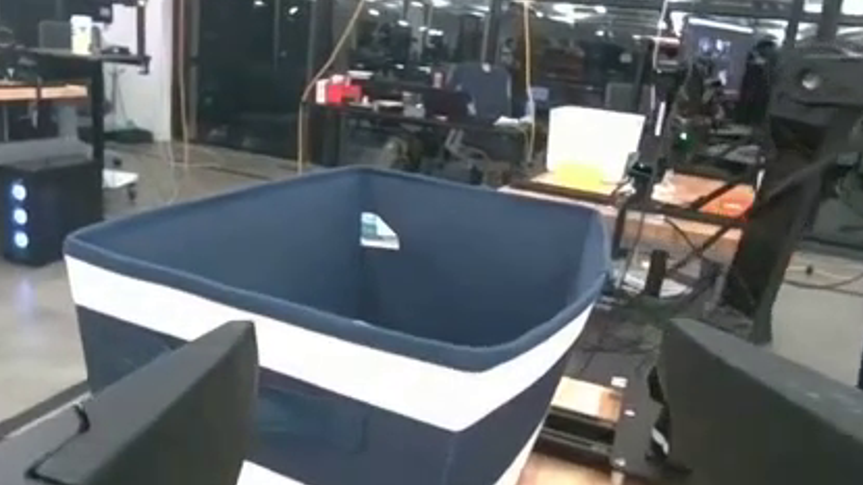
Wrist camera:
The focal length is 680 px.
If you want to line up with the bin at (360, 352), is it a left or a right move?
Left
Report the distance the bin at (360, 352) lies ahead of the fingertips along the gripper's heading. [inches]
~7.4 in
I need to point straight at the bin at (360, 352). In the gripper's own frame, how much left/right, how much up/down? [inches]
Left by 1.3 in and down by 4.3 in
